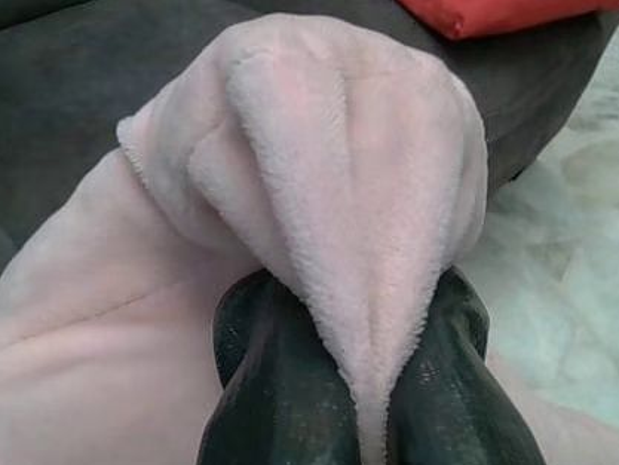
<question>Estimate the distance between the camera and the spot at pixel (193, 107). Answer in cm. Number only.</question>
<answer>8.5</answer>
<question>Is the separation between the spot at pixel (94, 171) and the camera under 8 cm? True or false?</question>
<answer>False</answer>
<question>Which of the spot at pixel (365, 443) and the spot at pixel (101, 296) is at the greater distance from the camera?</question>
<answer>spot at pixel (101, 296)</answer>
